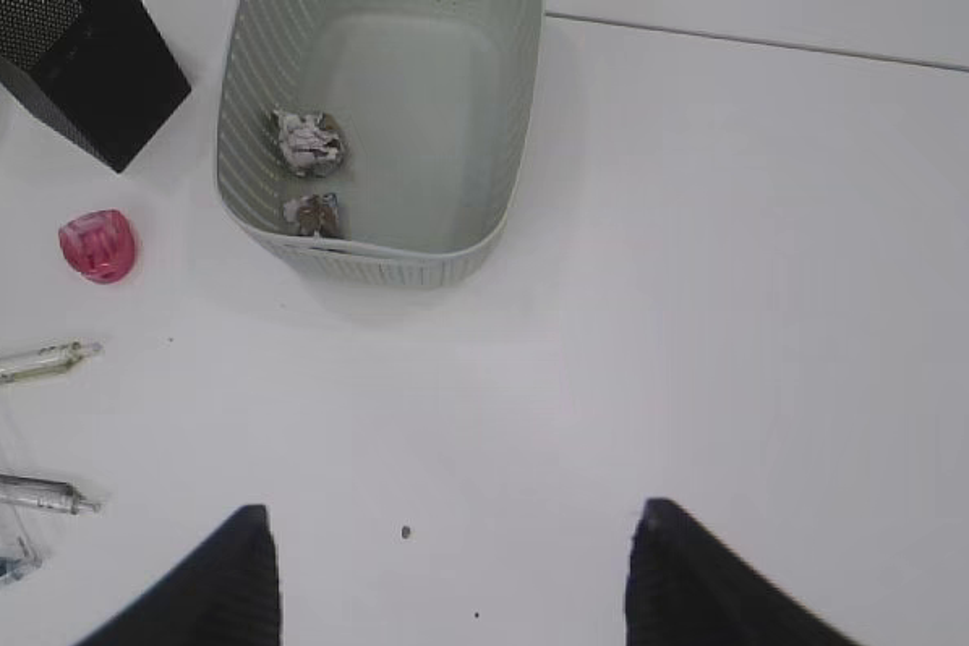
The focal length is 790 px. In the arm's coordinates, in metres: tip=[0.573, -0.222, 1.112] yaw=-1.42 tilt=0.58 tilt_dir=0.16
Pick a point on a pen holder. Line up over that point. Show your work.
Pen holder: pixel (89, 65)
Going straight down, the gripper lands at: (443, 489)
Offset right in the picture ≈ -0.182 m
Offset up in the picture ≈ 0.222 m
Picture right, in the arm's axes = (cos(yaw), sin(yaw)) = (cos(-1.42), sin(-1.42)) = (0.150, -0.989)
Picture up, in the arm's axes = (-sin(yaw), cos(yaw)) = (0.989, 0.150)
Move = offset right × picture right + offset up × picture up = -0.182 × (0.150, -0.989) + 0.222 × (0.989, 0.150) = (0.192, 0.213) m
New position = tip + move = (0.573, -0.222) + (0.192, 0.213) = (0.765, -0.009) m
Length of the move = √(0.192² + 0.213²) = 0.287 m
Lined up before moving (within 0.02 m)? 0.287 ≥ 0.02, so no
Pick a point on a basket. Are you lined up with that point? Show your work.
Basket: pixel (425, 81)
Going straight down, the gripper lands at: (443, 489)
Offset right in the picture ≈ -0.009 m
Offset up in the picture ≈ 0.254 m
Picture right, in the arm's axes = (cos(yaw), sin(yaw)) = (cos(-1.42), sin(-1.42)) = (0.150, -0.989)
Picture up, in the arm's axes = (-sin(yaw), cos(yaw)) = (0.989, 0.150)
Move = offset right × picture right + offset up × picture up = -0.009 × (0.150, -0.989) + 0.254 × (0.989, 0.150) = (0.250, 0.047) m
New position = tip + move = (0.573, -0.222) + (0.250, 0.047) = (0.823, -0.175) m
Length of the move = √(0.250² + 0.047²) = 0.254 m
Lined up (within 0.02 m)? 0.254 ≥ 0.02, so no
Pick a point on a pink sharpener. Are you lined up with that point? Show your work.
Pink sharpener: pixel (96, 242)
Going straight down, the gripper lands at: (443, 489)
Offset right in the picture ≈ -0.200 m
Offset up in the picture ≈ 0.145 m
Picture right, in the arm's axes = (cos(yaw), sin(yaw)) = (cos(-1.42), sin(-1.42)) = (0.150, -0.989)
Picture up, in the arm's axes = (-sin(yaw), cos(yaw)) = (0.989, 0.150)
Move = offset right × picture right + offset up × picture up = -0.200 × (0.150, -0.989) + 0.145 × (0.989, 0.150) = (0.113, 0.220) m
New position = tip + move = (0.573, -0.222) + (0.113, 0.220) = (0.686, -0.002) m
Length of the move = √(0.113² + 0.220²) = 0.247 m
Lined up (within 0.02 m)? 0.247 ≥ 0.02, so no
